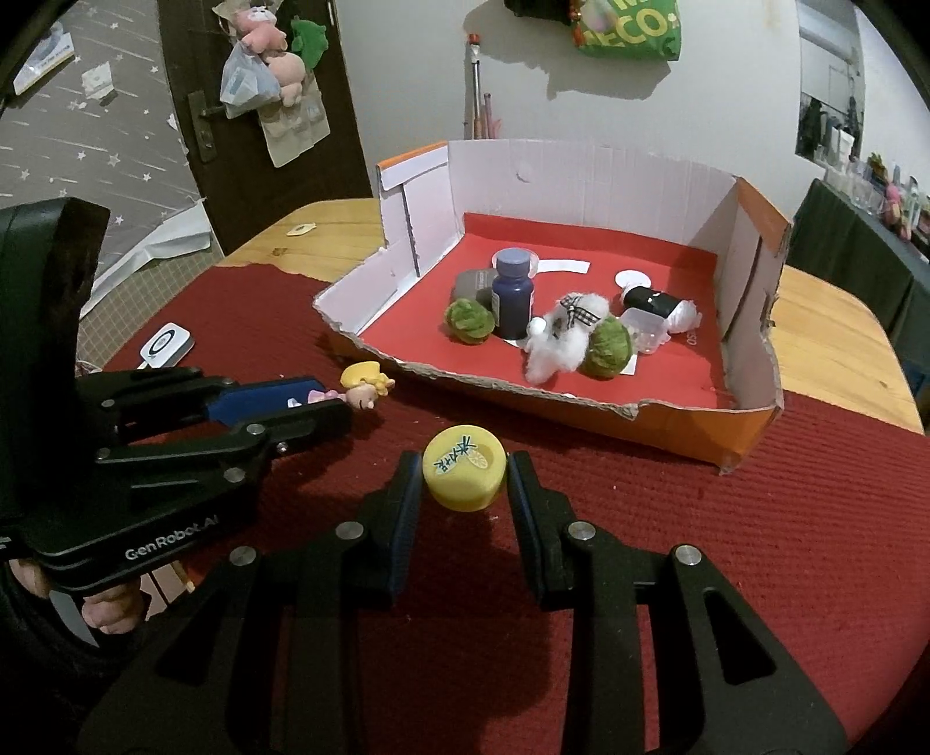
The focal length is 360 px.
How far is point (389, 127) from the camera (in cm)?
127.3
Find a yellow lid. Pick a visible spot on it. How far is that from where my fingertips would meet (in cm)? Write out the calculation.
Where the fingertips would meet: pixel (465, 469), depth ≈ 12.9 cm
Yellow lid: pixel (463, 462), depth ≈ 11.9 cm
Ahead = object depth − fingertip depth = 11.9 − 12.9 = -1.0 cm
Right of the fingertips ≈ -0.1 cm
Down from the fingertips ≈ -0.5 cm
Distance = √(ahead² + right² + down²) = √((-1.0)² + (-0.1)² + (-0.5)²) = 1.1 cm
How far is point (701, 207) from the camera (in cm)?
23.2
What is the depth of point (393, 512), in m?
0.09
